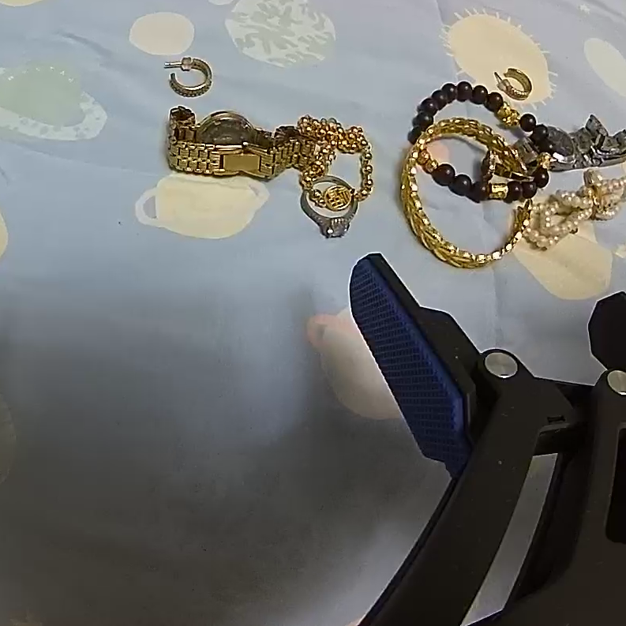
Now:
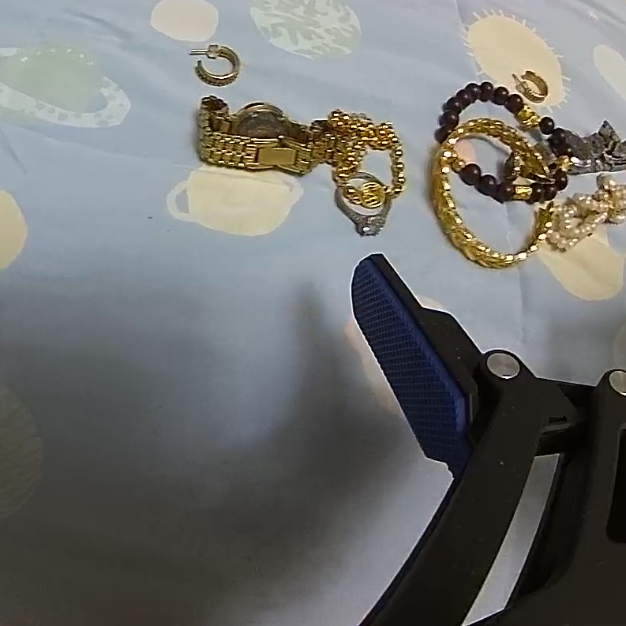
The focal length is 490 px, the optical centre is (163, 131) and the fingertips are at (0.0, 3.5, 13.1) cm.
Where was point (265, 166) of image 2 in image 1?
[231, 172]
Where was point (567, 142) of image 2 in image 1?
[549, 139]
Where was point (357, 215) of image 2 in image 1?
[321, 217]
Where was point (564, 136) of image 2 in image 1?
[546, 133]
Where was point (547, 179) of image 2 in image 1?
[525, 177]
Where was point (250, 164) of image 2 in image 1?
[216, 171]
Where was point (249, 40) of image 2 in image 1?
[222, 52]
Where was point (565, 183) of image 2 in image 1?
[546, 180]
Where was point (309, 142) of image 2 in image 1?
[272, 148]
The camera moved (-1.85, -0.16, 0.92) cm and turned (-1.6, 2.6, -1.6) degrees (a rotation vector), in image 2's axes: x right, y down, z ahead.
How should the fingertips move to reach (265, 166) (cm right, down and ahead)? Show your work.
Match in image 1: (231, 172)
Lens distortion: small
Without the rotation = (231, 172) rotated by (1.6, -2.6, 1.6) degrees = (207, 160)
Shift in x = 207 - 265 = -58 px
Pixels from centre = 207 - 163 = 44 px
Depth = (focal length * move right - pixels from centre * move ahead) / shift = (490 * (-1.85) - 44 * 0.92) / (-58) = (-906.5 - 40.48) / (-58) = -946.98 / (-58) = 16.3 cm
Right of the camera = (x - centre x) * depth / focal length = (265 - 163) * 16.3 / 490 = 3.4 cm
Down from the camera = (y - centre y) * depth / focal length = (166 - 131) * 16.3 / 490 = 1.2 cm
From the fingertips = (right, down, depth) - fingertips = (3.4, 1.2, 16.3) - (0.0, 3.5, 13.1) = (3.4, -2.3, 3.2) cm
Would closing now pinch that exact spot? no
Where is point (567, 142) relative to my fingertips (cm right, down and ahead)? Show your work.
Match in image 1: (549, 139)
Lens distortion: too large to triangulate
Estimated depth ~ 15.7 cm
Right of the camera ~ 17.3 cm
Down from the camera ~ 0.5 cm
From the fingertips = (right, down, depth) - fingertips = (17.3, 0.5, 15.7) - (0.0, 3.5, 13.1) = (17.3, -3.0, 2.6) cm
Would closing now pinch that exact spot? no
